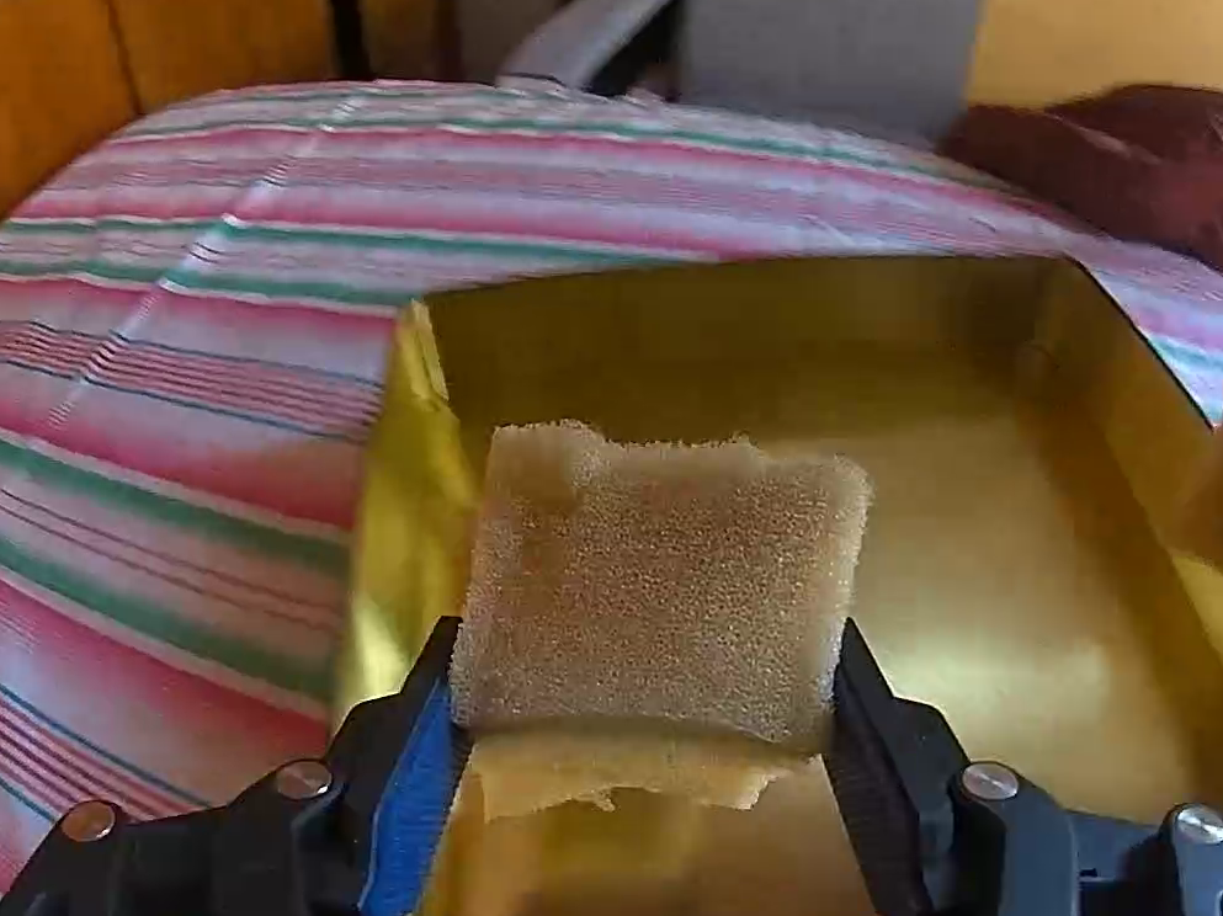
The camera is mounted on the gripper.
Operator: Find the depth of the sponge at x=643, y=585. Use cm. Return JSON.
Robot: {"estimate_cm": 10.3}
Operator: How much is the width of the sponge at x=643, y=585? Use cm. Return JSON.
Robot: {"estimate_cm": 5.2}
